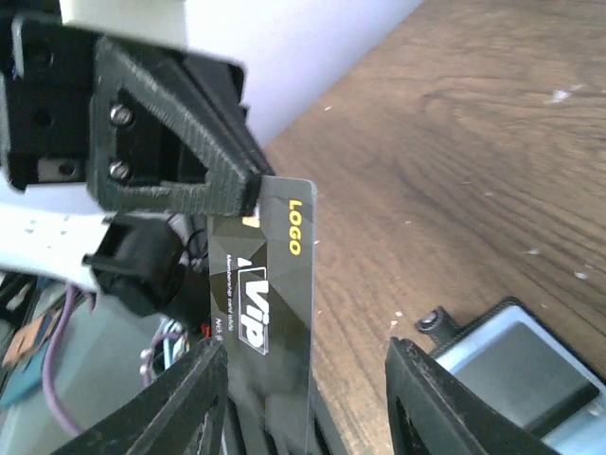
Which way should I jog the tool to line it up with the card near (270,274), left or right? Left.
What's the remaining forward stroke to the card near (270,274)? 24 mm.
